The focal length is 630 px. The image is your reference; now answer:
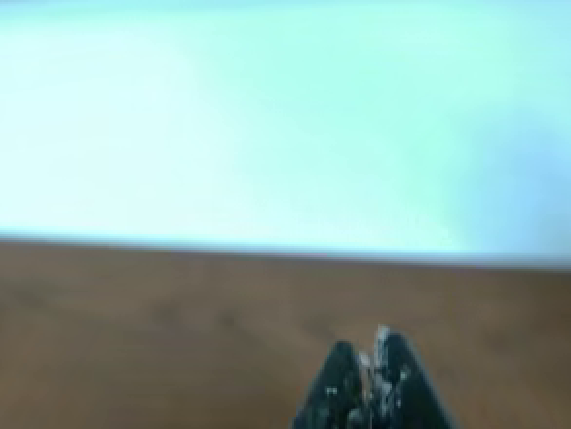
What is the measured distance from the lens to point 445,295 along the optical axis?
721 mm

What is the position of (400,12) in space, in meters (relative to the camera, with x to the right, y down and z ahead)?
(0.103, -0.179, 0.545)

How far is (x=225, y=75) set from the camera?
65.0 centimetres

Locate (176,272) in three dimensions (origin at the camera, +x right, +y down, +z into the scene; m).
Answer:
(-0.139, 0.074, 0.853)

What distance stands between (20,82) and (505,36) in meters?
0.539

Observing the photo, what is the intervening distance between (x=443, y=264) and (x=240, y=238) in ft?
0.862

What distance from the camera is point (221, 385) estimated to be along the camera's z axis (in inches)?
28.28

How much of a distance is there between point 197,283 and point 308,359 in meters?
0.196

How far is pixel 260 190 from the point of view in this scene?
0.759 meters

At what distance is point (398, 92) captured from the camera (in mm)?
605

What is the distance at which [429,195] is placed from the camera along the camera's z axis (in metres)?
0.691

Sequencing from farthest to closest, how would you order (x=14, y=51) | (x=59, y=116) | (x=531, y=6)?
1. (x=59, y=116)
2. (x=14, y=51)
3. (x=531, y=6)

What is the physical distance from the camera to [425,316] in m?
0.709

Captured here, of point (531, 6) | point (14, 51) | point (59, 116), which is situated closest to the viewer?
point (531, 6)

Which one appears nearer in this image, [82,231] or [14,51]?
[14,51]

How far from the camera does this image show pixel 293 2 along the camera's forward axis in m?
0.569

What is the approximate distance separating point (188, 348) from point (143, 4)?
0.387m

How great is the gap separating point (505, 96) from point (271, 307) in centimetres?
37.1

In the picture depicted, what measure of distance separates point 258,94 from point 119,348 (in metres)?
0.354

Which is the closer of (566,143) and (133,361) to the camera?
(566,143)

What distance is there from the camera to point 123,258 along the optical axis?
89.6 centimetres

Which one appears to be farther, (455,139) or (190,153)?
(190,153)

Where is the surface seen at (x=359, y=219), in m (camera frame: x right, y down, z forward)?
(0.089, 0.005, 0.747)
